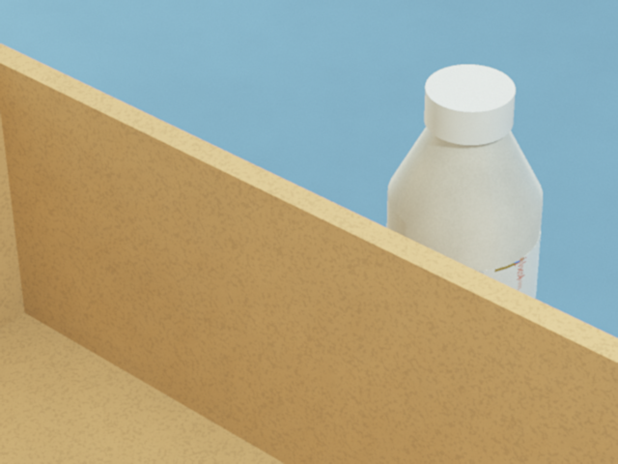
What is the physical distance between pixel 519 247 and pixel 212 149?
110mm

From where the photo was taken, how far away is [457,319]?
0.598 m

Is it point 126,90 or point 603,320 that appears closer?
point 603,320

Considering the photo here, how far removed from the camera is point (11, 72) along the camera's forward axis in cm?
69.8

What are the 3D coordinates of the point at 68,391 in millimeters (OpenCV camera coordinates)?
(-91, 61, 731)

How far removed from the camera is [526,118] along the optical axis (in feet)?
2.917

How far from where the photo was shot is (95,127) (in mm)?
679

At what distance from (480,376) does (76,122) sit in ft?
0.589

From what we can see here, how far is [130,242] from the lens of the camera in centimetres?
69.7

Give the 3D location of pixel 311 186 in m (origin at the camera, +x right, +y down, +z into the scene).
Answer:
(0.001, -0.020, 0.846)

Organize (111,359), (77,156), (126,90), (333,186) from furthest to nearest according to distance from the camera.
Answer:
(126,90) → (333,186) → (111,359) → (77,156)

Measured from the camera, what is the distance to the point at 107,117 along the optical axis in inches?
26.43

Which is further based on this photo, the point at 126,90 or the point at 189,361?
the point at 126,90

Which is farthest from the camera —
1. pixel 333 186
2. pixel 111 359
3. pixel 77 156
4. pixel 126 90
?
pixel 126 90

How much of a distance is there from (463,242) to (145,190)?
114 mm

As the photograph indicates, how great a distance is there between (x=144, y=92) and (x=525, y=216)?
30.3 centimetres

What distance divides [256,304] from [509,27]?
1.114ft

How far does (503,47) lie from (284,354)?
1.054 feet

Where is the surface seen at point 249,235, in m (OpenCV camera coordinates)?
(-0.020, 0.001, 0.649)

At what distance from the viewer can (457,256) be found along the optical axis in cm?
65.3

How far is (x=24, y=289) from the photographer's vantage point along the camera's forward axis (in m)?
0.762

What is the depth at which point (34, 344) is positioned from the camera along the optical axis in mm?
754

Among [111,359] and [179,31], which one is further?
[179,31]
